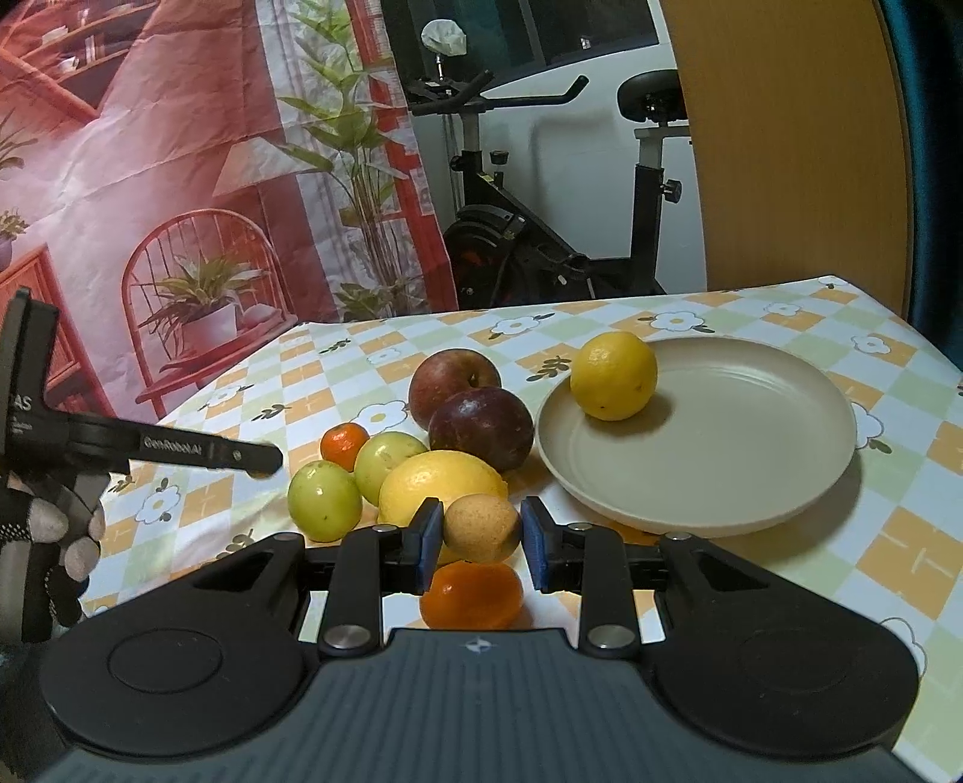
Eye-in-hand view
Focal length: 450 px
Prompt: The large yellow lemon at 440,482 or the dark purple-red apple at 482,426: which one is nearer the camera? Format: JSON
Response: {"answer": "large yellow lemon"}

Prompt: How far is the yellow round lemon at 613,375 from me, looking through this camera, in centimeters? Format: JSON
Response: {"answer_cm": 25.7}

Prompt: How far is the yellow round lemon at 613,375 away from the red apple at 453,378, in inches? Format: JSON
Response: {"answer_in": 4.0}

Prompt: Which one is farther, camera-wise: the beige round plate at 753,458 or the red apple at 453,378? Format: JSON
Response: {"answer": "red apple"}

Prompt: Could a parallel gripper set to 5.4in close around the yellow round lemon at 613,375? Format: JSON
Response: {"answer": true}

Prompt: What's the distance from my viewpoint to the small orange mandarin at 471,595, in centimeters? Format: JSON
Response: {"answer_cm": 16.2}

